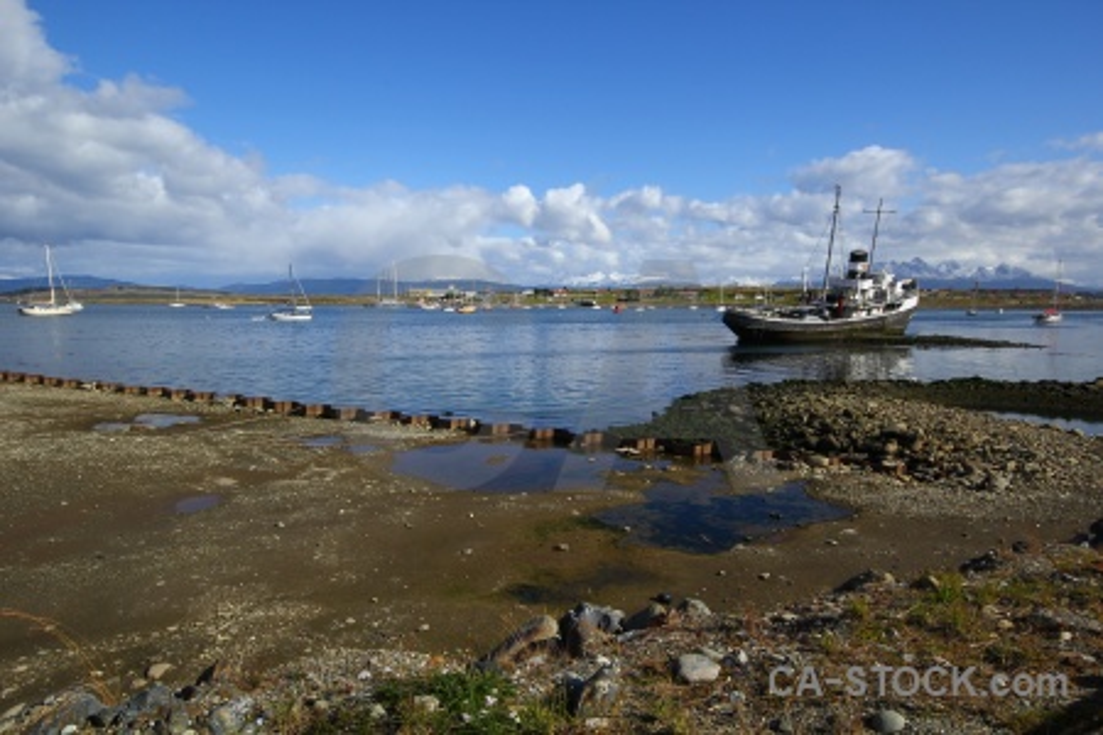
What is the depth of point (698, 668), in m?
5.730
